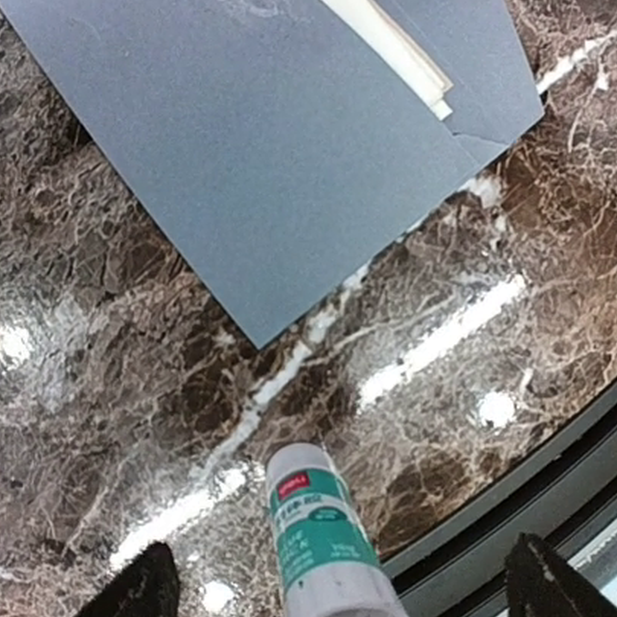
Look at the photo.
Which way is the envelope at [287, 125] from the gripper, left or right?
left
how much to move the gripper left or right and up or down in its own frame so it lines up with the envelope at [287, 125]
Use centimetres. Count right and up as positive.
(-1.7, 7.0)
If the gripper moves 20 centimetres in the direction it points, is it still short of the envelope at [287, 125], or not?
nope
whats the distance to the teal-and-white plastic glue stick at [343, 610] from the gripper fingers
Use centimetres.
1.0
